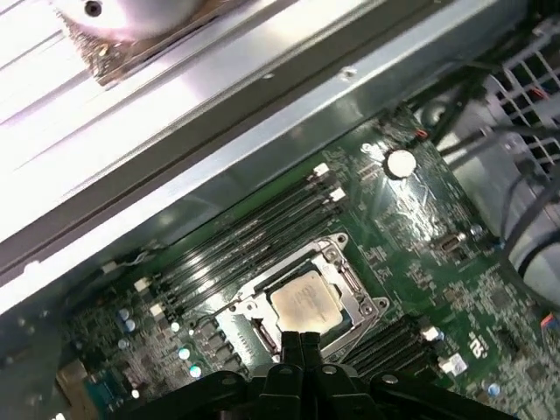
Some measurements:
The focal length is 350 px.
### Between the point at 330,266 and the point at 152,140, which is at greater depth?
The point at 152,140 lies farther out.

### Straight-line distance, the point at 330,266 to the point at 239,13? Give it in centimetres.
Best guess: 21.9 centimetres.

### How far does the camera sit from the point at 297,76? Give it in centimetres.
Estimated at 10.7 centimetres.

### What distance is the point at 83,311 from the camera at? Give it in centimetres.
Its depth is about 25.3 centimetres.

